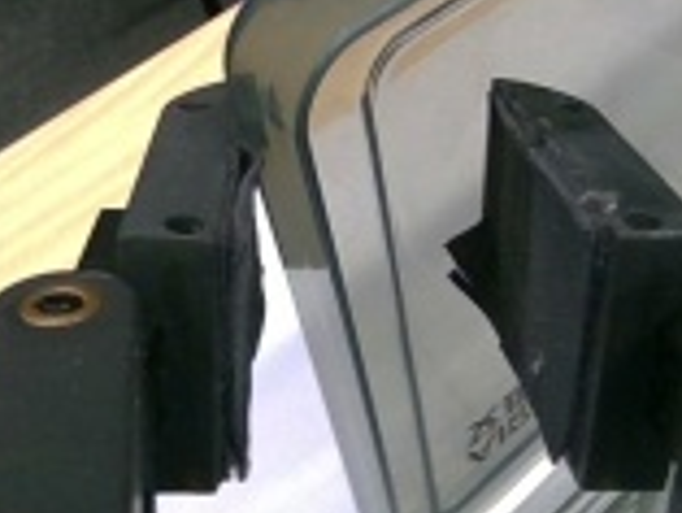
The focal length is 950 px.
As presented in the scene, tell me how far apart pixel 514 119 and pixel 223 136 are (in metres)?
0.03

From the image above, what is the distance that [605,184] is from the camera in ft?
0.27

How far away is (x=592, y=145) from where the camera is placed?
0.09 metres

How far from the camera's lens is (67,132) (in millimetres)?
349

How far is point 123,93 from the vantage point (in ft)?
1.18

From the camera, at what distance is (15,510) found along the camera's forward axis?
0.179ft

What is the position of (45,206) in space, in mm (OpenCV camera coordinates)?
(-104, -18, 328)

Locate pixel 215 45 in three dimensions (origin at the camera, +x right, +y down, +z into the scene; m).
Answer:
(-0.050, -0.084, 0.368)

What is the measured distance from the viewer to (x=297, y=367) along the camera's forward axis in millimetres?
252

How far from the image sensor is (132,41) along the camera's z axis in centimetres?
139.3

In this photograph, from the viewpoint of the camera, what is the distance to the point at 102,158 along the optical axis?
339mm

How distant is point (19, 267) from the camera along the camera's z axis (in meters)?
0.31

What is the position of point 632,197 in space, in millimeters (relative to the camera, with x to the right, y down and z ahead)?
(25, -5, 81)
